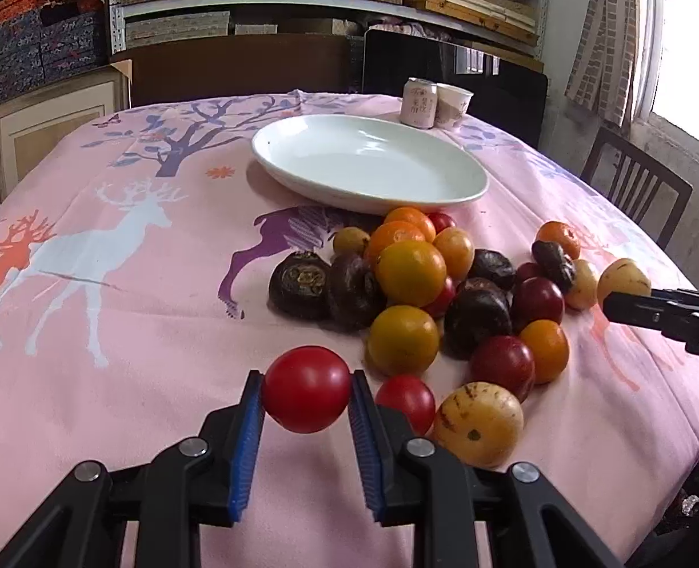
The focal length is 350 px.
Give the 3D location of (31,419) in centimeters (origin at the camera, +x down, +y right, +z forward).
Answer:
(6.8, -15.6, 11.1)

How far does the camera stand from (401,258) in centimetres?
18.2

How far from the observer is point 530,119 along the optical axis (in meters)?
1.443

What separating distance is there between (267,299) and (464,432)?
140 mm

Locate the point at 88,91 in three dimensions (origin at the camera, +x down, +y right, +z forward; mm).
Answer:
(-709, -895, 849)

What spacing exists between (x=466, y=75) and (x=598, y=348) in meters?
1.428

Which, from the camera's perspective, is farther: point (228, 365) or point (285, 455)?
point (228, 365)

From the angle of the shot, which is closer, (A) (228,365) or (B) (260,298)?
(A) (228,365)

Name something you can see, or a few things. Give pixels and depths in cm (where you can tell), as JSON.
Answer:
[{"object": "red tomato", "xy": [306, 389], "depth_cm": 10.2}, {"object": "chair", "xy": [636, 194]}, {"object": "empty white oval plate", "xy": [368, 162], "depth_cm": 40.1}]

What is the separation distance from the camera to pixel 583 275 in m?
0.236

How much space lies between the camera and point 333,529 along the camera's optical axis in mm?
115

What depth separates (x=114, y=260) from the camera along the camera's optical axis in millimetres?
216

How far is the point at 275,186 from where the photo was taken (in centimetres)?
33.1

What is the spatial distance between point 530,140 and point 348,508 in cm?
184.8

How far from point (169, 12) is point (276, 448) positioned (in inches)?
56.92

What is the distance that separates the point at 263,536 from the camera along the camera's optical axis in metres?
0.108

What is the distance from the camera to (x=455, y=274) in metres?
0.229

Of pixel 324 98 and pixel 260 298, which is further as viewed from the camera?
pixel 324 98
